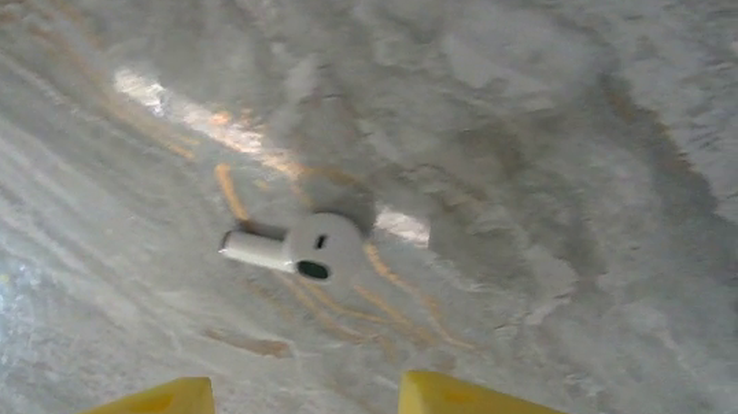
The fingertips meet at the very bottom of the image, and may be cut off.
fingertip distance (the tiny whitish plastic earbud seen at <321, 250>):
1 inch
